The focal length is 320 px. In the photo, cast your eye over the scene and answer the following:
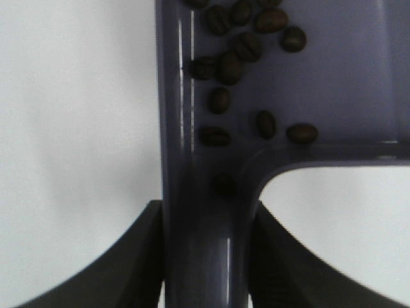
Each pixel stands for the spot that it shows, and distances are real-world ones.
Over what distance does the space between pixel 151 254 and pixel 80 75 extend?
111 mm

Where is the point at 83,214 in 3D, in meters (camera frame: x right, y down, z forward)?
(-0.067, 0.041, 0.177)

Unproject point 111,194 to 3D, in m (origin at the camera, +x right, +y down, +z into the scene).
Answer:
(-0.051, 0.030, 0.177)

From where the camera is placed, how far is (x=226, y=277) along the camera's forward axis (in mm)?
127

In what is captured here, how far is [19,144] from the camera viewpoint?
0.170m

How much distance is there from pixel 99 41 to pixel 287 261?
14.4 centimetres

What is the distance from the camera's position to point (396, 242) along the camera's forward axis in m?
0.198

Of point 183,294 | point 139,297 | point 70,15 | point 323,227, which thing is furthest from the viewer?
point 323,227

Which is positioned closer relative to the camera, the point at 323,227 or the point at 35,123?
the point at 35,123

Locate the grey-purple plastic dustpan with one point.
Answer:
[346, 83]

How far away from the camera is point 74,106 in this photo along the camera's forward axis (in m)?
0.171

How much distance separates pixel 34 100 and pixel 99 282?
0.131 metres

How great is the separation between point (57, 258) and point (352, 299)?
0.164m

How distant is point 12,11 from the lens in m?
0.163

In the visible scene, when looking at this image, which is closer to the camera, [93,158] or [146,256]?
[146,256]

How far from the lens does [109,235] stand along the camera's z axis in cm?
17.9

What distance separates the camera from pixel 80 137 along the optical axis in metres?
0.172

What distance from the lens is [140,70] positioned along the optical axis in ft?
0.565
